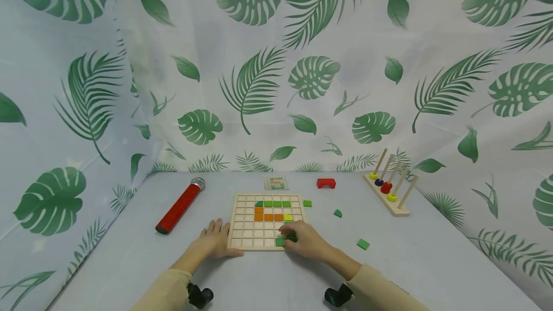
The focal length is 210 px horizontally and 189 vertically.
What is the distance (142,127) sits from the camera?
24.34 inches

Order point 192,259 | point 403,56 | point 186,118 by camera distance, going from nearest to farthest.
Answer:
point 192,259, point 403,56, point 186,118

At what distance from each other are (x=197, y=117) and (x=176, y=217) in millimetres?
349

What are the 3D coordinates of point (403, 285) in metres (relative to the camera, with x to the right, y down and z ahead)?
(0.307, 0.327, 0.473)

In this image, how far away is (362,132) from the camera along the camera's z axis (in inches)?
28.46

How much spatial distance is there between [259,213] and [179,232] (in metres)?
0.233

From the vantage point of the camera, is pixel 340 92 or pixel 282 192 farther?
pixel 282 192

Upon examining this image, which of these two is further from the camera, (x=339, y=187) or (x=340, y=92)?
(x=339, y=187)

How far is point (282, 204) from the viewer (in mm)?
682

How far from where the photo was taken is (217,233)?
0.541 meters

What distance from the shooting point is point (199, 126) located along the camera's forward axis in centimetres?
71.1

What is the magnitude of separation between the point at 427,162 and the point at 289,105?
0.520 meters

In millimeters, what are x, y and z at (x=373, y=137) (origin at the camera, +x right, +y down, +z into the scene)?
(372, -71, 737)

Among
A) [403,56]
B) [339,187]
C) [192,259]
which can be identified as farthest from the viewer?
[339,187]

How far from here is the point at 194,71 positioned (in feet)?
1.982

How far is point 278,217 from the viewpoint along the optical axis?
630mm

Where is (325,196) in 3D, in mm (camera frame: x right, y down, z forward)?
(199, 157, 721)

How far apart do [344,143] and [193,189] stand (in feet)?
1.835

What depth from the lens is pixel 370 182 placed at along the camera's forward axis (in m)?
0.781

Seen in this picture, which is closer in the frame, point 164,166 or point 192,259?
point 192,259

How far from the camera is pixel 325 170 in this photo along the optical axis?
2.807 feet

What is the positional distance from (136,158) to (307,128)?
57.9 cm

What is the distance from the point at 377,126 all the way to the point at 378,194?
0.854ft
